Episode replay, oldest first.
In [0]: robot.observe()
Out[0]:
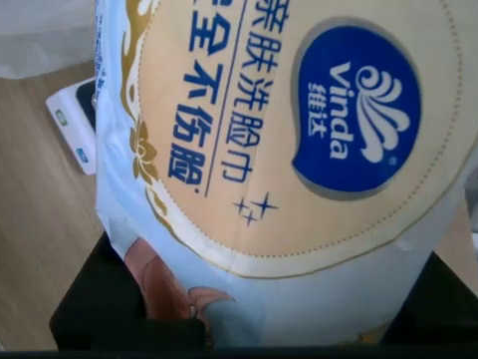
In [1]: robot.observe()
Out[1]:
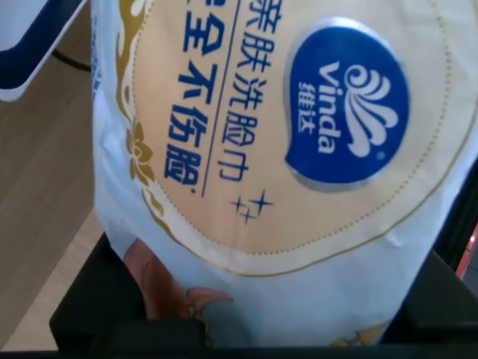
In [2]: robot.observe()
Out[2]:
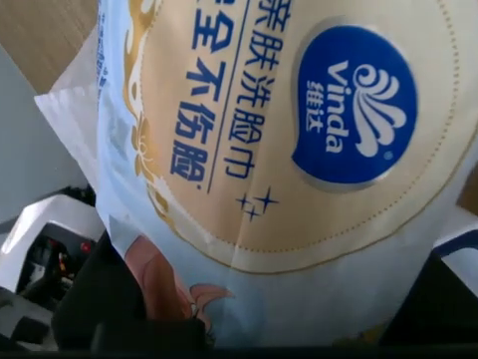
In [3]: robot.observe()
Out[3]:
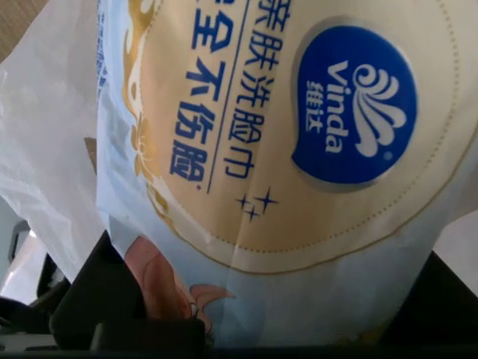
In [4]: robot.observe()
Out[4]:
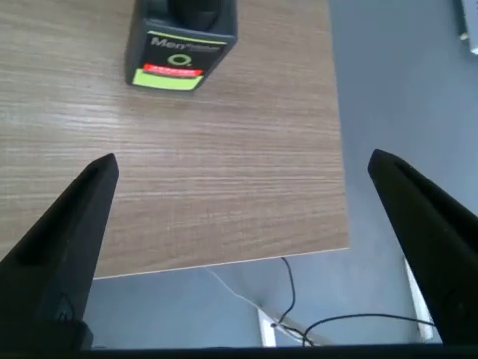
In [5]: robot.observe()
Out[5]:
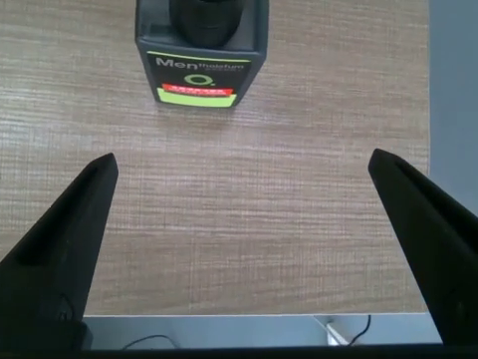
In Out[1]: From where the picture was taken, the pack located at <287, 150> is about 0.06m away.
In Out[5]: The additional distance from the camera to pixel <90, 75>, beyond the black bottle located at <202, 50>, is 0.08m.
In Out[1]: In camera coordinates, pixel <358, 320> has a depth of 0.07m.
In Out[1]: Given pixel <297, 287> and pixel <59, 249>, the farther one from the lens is pixel <59, 249>.
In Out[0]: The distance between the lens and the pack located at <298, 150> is 0.05m.
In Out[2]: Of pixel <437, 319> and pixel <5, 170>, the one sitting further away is pixel <5, 170>.
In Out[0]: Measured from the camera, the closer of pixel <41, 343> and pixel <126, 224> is pixel <126, 224>.
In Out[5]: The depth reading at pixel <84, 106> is 0.23m.
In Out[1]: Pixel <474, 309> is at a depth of 0.07m.
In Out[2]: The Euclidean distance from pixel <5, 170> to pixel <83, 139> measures 1.15m.
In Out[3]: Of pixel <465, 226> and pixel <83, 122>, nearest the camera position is pixel <83, 122>.
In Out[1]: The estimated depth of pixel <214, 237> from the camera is 0.06m.
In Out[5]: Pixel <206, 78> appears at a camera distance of 0.18m.
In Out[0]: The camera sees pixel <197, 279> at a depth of 0.07m.
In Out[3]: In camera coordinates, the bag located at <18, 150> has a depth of 0.12m.
